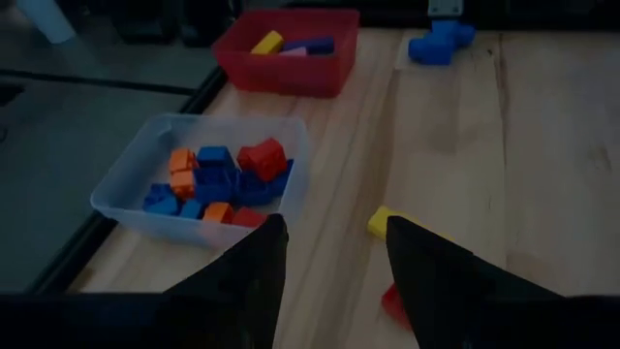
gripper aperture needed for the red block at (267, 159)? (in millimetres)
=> Looks like 34 millimetres.
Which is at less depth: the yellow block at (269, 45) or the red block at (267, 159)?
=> That's the red block.
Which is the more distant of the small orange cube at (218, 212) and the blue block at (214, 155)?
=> The blue block is further away.
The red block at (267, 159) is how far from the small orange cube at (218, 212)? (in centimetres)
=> My estimate is 6.9 centimetres.
